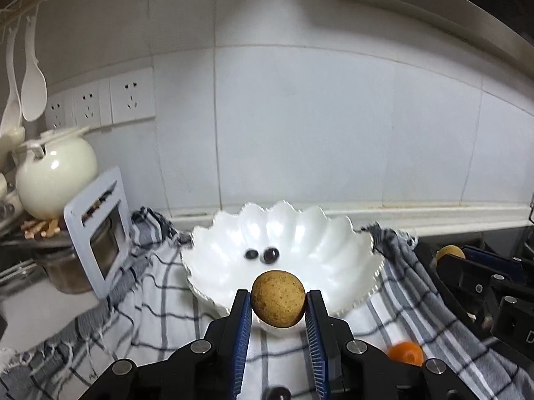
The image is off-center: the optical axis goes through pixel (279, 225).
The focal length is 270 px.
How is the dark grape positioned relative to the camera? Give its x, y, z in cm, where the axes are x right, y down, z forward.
(-0.1, 16.7, 22.6)

